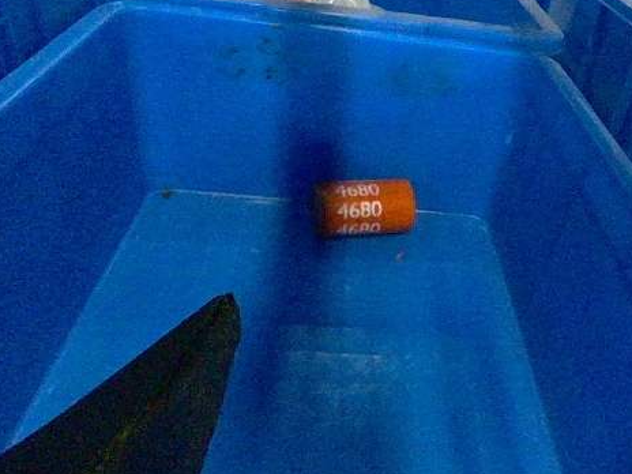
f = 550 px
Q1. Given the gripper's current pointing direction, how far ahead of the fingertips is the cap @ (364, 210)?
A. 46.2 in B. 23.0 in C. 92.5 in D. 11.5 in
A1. D

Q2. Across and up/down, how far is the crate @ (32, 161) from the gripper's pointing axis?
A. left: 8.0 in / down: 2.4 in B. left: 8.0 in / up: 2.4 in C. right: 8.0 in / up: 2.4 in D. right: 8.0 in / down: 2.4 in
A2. A

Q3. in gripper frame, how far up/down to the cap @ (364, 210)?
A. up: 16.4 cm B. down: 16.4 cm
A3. B

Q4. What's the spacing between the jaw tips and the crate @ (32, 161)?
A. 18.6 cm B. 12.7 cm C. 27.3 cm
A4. C

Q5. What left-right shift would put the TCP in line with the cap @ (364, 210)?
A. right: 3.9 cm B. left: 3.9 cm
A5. B

